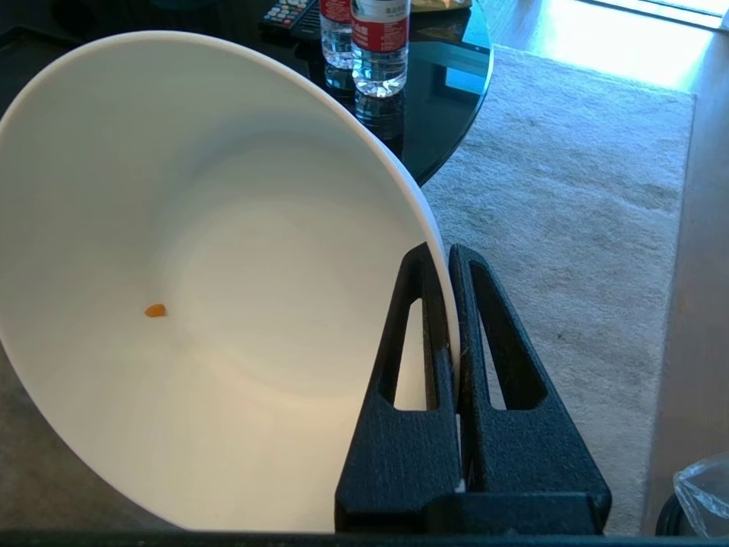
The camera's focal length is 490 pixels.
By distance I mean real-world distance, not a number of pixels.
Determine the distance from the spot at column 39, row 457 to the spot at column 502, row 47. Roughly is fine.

Close to 1.49 m.

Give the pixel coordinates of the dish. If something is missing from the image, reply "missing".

column 168, row 251

